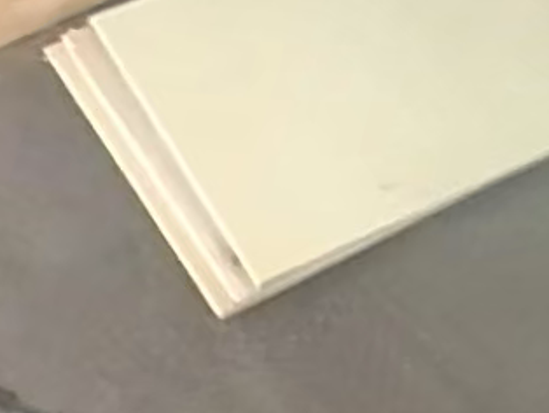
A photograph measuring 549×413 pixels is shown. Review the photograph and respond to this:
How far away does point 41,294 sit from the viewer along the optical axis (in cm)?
56.3

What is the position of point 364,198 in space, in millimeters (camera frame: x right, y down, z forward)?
(48, -4, 572)

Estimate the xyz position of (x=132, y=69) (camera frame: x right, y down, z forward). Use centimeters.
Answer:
(-8.8, -8.4, 65.3)

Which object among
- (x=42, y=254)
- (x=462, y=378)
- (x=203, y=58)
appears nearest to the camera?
(x=462, y=378)

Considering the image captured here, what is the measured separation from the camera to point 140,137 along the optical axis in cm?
62.1

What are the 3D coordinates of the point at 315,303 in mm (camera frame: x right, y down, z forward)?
(21, 50, 551)

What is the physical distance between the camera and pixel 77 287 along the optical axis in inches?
22.12

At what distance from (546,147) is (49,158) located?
11.15 inches

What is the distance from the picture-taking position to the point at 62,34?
668 millimetres

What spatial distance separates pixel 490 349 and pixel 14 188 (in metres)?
0.275

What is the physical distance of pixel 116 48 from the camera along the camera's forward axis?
0.663m

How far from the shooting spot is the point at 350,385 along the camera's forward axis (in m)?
0.520

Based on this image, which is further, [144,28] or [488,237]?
[144,28]

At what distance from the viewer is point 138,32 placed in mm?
663

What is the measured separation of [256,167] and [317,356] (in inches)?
4.95

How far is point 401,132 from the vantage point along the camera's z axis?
0.597 meters

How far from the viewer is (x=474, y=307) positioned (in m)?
0.544

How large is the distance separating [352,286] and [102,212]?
0.142 m

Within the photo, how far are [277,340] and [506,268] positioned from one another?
0.128 meters

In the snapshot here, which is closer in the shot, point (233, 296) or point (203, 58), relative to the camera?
point (233, 296)

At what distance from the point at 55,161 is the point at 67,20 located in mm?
116

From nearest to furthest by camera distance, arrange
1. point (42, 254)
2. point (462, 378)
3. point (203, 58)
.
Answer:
1. point (462, 378)
2. point (42, 254)
3. point (203, 58)

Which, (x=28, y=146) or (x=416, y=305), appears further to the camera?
(x=28, y=146)
